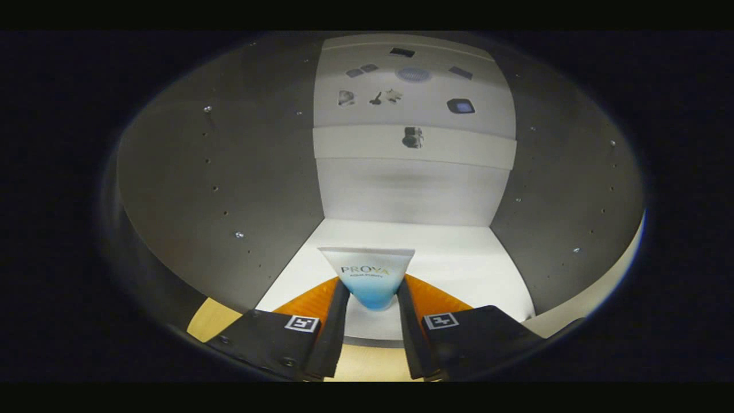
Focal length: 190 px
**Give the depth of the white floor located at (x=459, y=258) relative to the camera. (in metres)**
approx. 0.264m

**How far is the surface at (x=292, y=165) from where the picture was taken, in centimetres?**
approx. 25.3cm

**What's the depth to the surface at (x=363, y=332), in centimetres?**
approx. 16.2cm

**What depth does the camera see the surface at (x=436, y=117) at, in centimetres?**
approx. 25.7cm

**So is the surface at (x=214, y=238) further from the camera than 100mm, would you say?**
yes

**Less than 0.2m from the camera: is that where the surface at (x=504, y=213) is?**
no

